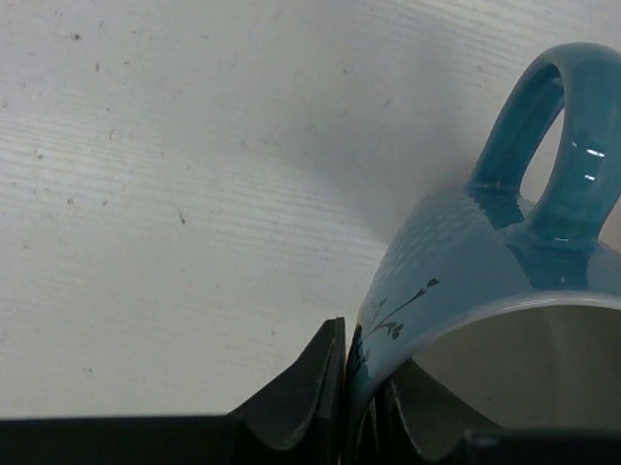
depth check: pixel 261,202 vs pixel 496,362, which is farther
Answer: pixel 261,202
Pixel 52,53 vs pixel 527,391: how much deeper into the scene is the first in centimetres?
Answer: ~3.6 cm
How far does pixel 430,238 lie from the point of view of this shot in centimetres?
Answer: ~13.6 cm
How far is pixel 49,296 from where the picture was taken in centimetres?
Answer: ~23.6 cm
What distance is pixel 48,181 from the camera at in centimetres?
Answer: ~21.3 cm
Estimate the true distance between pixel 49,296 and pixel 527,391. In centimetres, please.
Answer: ~19.8 cm
